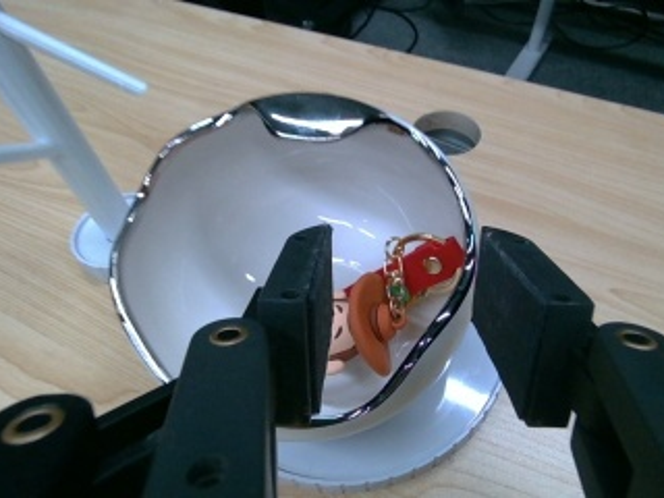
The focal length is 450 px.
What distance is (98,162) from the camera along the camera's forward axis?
0.24 meters

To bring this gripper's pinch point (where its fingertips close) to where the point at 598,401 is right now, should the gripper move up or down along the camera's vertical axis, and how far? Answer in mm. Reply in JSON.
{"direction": "down", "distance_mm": 17}

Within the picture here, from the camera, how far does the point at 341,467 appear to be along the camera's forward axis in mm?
187

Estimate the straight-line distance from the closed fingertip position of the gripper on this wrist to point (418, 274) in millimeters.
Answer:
74

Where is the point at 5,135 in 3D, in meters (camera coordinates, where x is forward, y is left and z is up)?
(0.365, 0.250, 0.087)

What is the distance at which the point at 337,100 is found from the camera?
0.529 feet

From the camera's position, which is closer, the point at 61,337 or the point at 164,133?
the point at 61,337

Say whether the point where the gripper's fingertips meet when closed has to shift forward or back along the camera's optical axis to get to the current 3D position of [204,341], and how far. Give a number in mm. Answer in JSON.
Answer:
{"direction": "back", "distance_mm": 42}

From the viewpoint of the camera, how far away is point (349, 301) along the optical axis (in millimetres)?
181

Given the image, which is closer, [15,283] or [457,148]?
[15,283]

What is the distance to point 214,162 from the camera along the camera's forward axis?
0.660ft

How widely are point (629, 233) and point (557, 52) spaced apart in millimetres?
1471

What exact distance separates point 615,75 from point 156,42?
145.2cm

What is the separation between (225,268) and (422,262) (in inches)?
3.84

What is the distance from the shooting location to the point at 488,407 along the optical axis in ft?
0.64

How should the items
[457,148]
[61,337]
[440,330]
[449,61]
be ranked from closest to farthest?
[440,330], [61,337], [457,148], [449,61]

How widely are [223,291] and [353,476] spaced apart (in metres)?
0.10

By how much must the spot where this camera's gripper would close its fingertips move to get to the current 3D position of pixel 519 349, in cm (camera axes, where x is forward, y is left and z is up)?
(-3.3, -1.6, -1.2)

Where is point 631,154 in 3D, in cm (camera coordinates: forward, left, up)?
(29.4, -20.7, 6.5)

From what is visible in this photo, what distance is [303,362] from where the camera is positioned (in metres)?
0.08

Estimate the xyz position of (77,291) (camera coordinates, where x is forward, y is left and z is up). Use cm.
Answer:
(27.0, 14.5, -2.4)

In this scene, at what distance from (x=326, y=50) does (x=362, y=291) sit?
0.29 meters

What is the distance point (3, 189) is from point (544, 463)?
14.68 inches

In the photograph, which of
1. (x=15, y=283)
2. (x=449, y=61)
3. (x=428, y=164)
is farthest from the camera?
(x=449, y=61)

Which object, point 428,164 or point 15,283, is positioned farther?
point 15,283

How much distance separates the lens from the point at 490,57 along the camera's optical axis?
144.7cm

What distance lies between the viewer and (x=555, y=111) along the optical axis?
32.7cm
